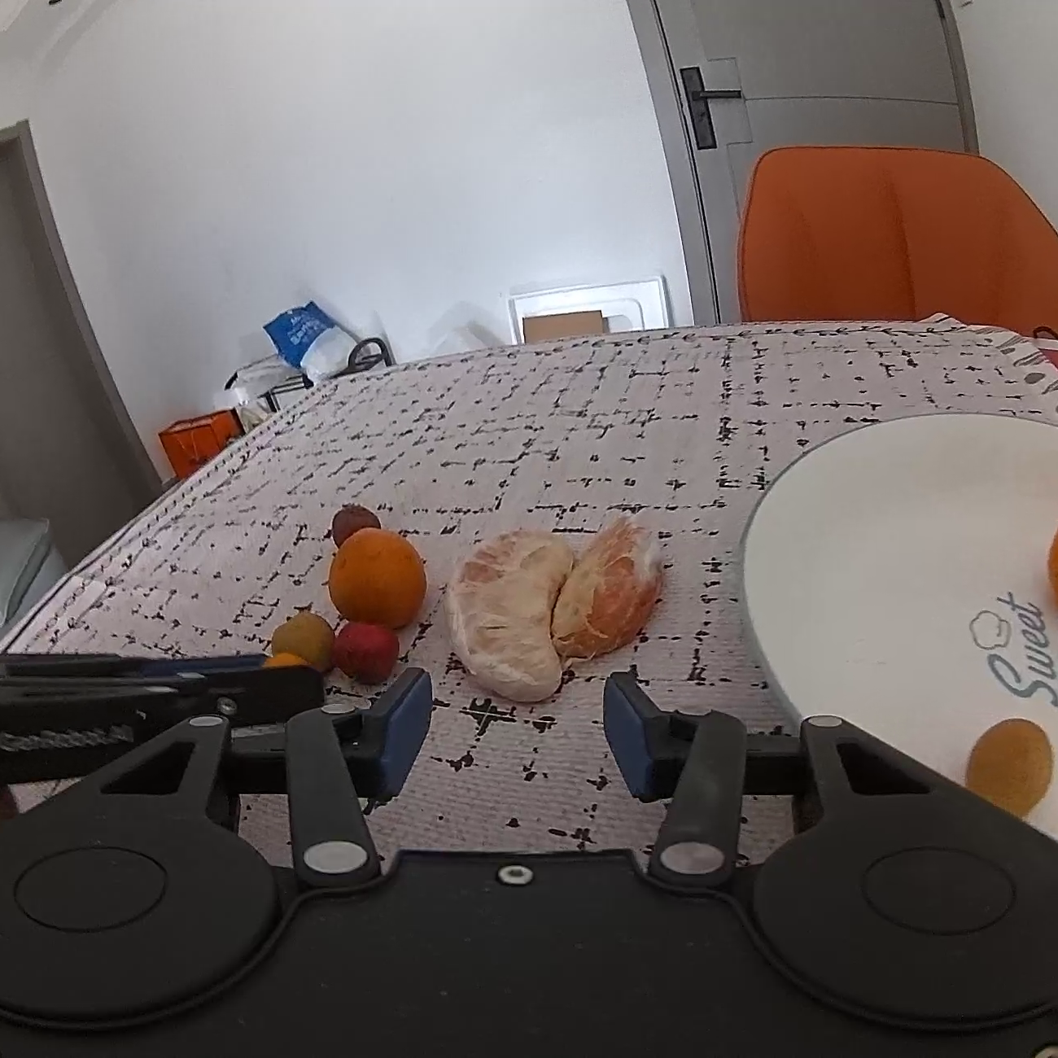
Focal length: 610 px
1. the red fruit at x=365, y=652, width
In mm, please.
About 24 mm.
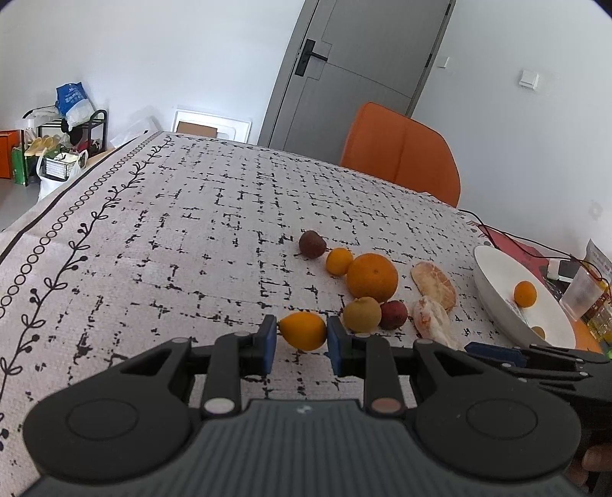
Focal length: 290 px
2. the brown fruit at x=313, y=246, width
In mm, please.
About 25 mm.
